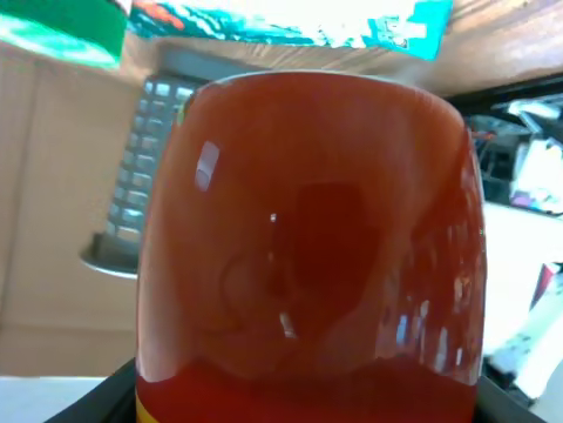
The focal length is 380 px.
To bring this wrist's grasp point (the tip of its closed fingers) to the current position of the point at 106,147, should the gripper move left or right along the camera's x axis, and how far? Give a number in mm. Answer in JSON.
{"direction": "left", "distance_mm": 410}

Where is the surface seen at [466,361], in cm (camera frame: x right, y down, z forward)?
(3.1, 2.5, 6.2)

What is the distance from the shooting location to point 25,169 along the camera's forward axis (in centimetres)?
86.7

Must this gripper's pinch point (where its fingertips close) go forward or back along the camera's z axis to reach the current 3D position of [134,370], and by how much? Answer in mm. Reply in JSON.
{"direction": "back", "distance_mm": 23}

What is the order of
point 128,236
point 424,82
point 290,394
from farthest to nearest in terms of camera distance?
1. point 128,236
2. point 424,82
3. point 290,394

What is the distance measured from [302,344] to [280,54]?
0.39 m

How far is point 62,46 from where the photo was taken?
7.31 inches

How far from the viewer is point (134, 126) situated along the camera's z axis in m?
0.48

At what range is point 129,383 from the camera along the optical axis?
2.67 inches

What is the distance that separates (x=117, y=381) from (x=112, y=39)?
0.17 m

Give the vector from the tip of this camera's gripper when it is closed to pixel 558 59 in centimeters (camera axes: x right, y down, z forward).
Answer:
(19.9, -14.6, 17.1)

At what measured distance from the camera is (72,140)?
0.88m

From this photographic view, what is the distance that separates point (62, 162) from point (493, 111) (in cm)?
88.0

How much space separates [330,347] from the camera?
0.06m

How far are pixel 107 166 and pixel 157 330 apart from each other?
3.074 ft

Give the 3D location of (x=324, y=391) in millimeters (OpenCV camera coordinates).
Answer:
(7, 28, 58)

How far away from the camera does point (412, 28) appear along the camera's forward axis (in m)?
0.25

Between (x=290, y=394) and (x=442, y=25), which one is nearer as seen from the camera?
(x=290, y=394)

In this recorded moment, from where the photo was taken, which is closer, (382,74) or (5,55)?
(382,74)

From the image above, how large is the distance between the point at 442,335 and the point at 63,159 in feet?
3.23

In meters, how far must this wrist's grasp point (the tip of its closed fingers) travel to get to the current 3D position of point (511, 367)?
0.54

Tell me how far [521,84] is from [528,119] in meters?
0.03

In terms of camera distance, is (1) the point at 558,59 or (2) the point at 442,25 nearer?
(2) the point at 442,25

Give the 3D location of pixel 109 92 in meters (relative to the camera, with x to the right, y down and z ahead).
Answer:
(-0.385, -0.268, 0.868)

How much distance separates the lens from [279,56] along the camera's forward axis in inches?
16.34

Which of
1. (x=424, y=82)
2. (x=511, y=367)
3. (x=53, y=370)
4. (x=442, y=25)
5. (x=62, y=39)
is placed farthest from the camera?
(x=53, y=370)

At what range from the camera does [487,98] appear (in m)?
0.36
